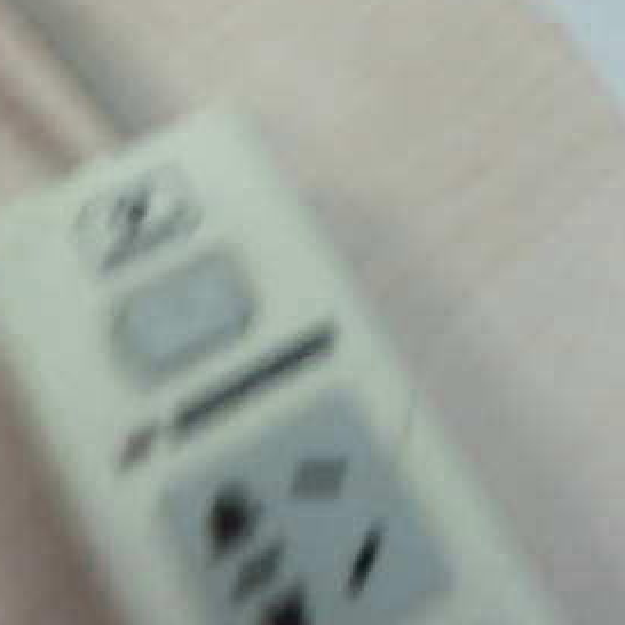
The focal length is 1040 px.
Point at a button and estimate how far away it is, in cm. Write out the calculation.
Location: (188, 312)
Opposite edges: (126, 347), (243, 283)
Size in pixels = sqrt((243 - 126)**2 + (347 - 283)**2) = 133 px
Actual size ~ 2.1 cm
Depth = focal length * actual size / size in pixels = 1040 * 2.1 / 133 = 16.4 cm
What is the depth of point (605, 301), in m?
0.214
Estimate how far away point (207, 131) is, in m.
0.186
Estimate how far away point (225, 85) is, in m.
0.231
